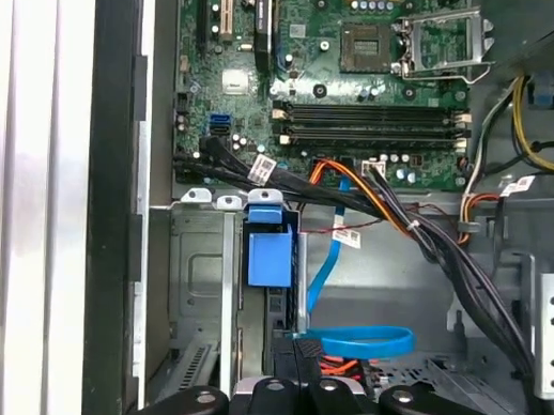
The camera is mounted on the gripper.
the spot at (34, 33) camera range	14.5 inches.
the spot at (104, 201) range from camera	7.6 inches.
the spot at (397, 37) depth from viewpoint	14.0 inches.
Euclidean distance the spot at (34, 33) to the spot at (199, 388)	15.0 inches.
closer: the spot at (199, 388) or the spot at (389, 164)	The spot at (199, 388).
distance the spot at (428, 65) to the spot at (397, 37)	1.4 inches.
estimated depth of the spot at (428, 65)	13.9 inches.
